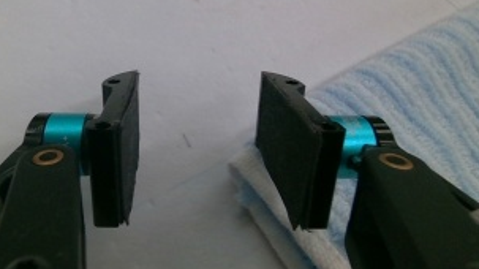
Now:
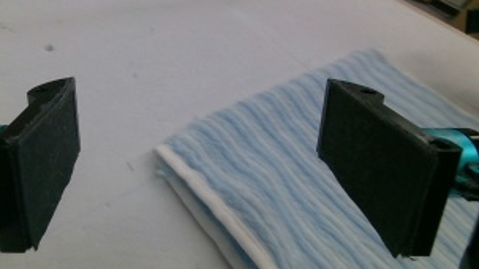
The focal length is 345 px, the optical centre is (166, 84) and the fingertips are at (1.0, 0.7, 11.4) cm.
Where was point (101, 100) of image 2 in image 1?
[149, 34]
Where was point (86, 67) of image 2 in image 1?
out of view
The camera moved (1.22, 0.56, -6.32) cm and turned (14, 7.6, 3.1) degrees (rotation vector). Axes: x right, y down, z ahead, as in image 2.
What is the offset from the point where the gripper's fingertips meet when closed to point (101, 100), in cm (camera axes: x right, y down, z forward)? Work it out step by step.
In image 1: (149, 34)
Lens distortion: small
Without the rotation = (149, 34) rotated by (-14, -7.6, -3.1) degrees = (102, 121)
Disparity in y = 121 - 100 = 21 px
Pixels from centre = 121 - 84 = 37 px
Depth = (focal length * move down - pixels from centre * move ahead) / disparity = (345 * 0.56 - 37 * (-6.32)) / 21 = (193.2 - (-233.84)) / 21 = 427.04 / 21 = 20.3 cm
Right of the camera = (x - centre x) * depth / focal length = (101 - 166) * 20.3 / 345 = -3.8 cm
Down from the camera = (y - centre y) * depth / focal length = (100 - 84) * 20.3 / 345 = 0.9 cm
From the fingertips = (right, down, depth) - fingertips = (-3.8, 0.9, 20.3) - (1.0, 0.7, 11.4) = (-4.8, 0.2, 8.9) cm
Between the fingers? no
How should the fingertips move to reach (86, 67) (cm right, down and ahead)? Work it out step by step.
In image 1: out of view, so can't triangulate
Estimated depth ~ 22.0 cm
Right of the camera = (x - centre x) * depth / focal length = (86 - 166) * 22.0 / 345 = -5.1 cm
Down from the camera = (y - centre y) * depth / focal length = (67 - 84) * 22.0 / 345 = -1.1 cm
From the fingertips = (right, down, depth) - fingertips = (-5.1, -1.1, 22.0) - (1.0, 0.7, 11.4) = (-6.1, -1.8, 10.6) cm
Between the fingers? no
